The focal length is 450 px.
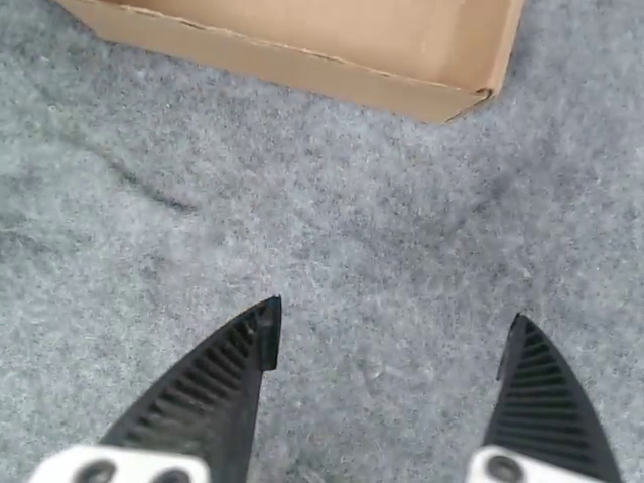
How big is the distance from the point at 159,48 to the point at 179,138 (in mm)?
38

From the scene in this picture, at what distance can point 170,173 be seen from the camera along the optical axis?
0.668 ft

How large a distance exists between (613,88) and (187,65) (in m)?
0.195

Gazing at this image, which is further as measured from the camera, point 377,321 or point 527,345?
point 377,321

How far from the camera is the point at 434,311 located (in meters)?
0.211

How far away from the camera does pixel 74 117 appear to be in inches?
7.99

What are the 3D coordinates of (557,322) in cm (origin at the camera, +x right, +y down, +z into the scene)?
(11.2, 3.8, 21.5)

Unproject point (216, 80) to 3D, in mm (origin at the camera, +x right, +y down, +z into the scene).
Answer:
(-47, -71, 202)

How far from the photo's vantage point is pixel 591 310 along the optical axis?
21.5cm

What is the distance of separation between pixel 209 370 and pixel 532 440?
0.066 m

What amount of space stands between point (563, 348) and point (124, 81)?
0.775ft

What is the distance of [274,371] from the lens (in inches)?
8.30

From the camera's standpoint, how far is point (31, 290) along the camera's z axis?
0.206m

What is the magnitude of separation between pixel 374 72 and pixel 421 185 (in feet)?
0.205

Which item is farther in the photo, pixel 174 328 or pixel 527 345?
pixel 174 328

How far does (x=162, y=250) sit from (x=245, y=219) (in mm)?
40

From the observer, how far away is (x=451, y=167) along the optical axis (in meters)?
0.208

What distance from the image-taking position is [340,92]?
0.193m

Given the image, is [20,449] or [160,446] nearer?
[160,446]

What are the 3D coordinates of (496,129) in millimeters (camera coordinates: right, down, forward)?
(80, -51, 208)

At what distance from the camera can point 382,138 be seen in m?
0.206
